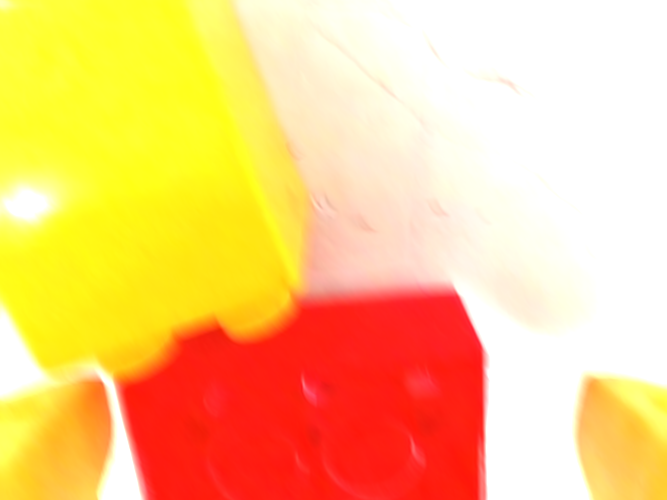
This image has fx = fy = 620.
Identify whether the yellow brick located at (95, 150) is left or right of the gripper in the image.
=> left
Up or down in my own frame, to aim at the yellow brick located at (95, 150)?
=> up
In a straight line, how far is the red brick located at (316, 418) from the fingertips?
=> 8 mm
